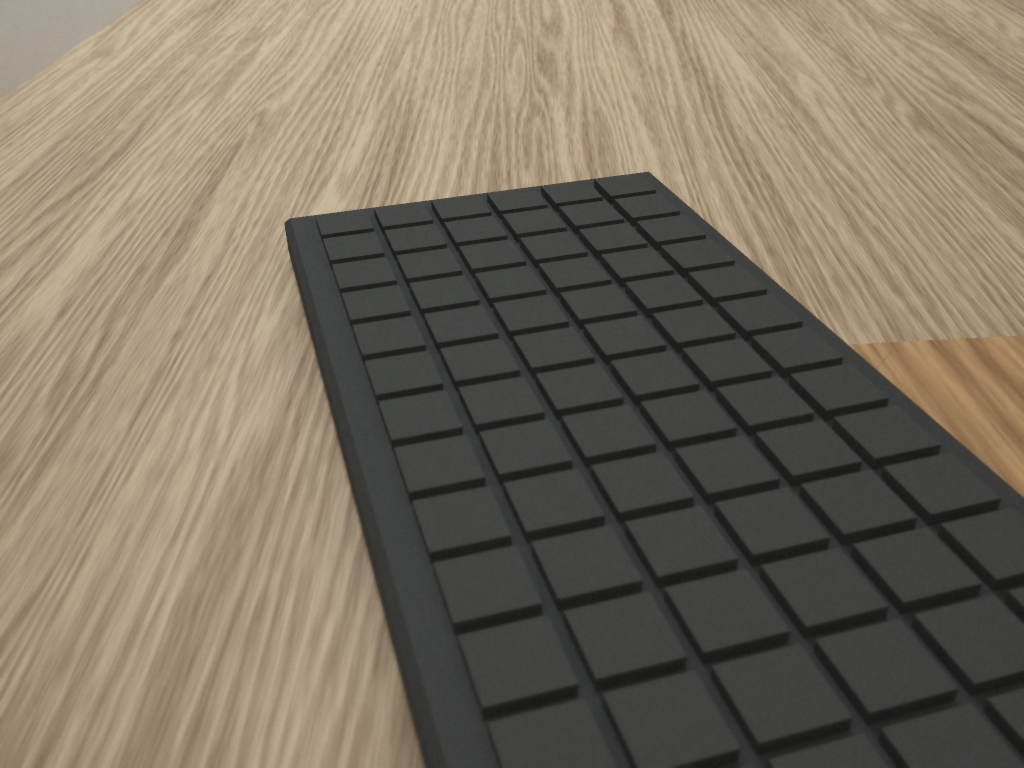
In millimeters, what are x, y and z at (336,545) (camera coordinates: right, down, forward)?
(-38, 35, 220)

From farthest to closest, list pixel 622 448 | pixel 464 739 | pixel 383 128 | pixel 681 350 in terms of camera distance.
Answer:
pixel 383 128, pixel 681 350, pixel 622 448, pixel 464 739

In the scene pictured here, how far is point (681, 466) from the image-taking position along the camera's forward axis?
21.7 centimetres

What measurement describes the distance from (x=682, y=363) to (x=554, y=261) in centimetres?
6.7

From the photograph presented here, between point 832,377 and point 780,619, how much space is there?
8.3cm

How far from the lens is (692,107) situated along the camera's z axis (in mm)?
470

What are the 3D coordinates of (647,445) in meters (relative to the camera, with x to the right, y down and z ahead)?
(0.029, 0.013, 0.220)

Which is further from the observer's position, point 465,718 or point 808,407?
point 808,407

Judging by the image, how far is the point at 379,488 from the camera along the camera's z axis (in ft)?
0.701

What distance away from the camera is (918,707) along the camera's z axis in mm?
162

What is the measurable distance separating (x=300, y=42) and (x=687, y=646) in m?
0.497

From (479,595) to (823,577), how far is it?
0.203ft

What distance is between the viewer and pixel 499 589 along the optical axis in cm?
18.3

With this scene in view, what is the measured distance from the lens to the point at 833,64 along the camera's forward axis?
524 mm

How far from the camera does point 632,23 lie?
606 millimetres

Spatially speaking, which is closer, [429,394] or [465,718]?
[465,718]

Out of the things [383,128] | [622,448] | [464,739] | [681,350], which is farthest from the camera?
[383,128]

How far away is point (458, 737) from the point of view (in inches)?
6.31

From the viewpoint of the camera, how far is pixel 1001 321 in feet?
0.973

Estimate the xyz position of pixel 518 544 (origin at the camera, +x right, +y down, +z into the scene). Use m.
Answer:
(0.001, 0.031, 0.198)

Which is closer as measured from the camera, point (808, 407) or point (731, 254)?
point (808, 407)

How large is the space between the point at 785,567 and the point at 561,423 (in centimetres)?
6.5

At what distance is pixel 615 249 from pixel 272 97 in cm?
26.1
